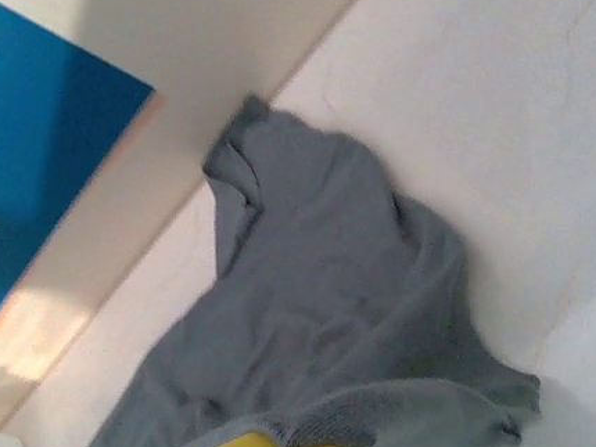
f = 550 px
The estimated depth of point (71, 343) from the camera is 77.9 cm.
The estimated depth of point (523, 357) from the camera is 39.6 cm.
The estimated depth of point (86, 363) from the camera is 74.1 cm.
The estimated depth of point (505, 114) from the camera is 45.9 cm.
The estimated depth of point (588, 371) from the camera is 36.8 cm.
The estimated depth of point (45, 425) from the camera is 77.1 cm.
